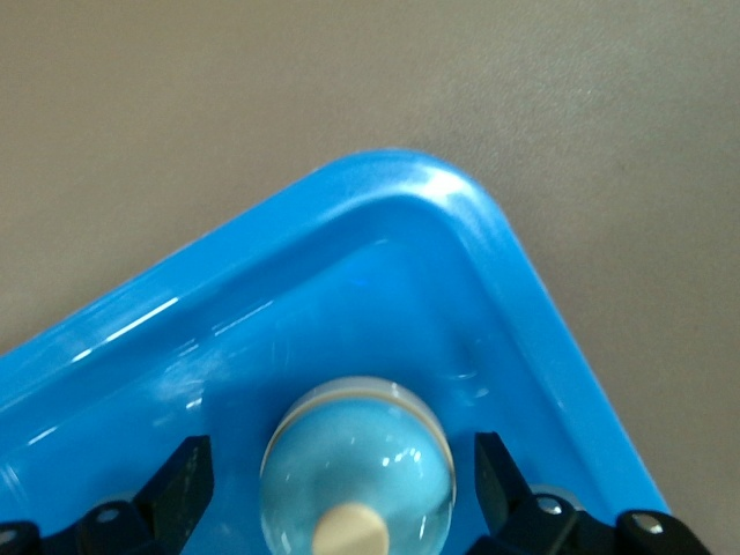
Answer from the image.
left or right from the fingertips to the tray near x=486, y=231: Right.
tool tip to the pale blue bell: 4cm.
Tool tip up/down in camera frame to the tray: Up.
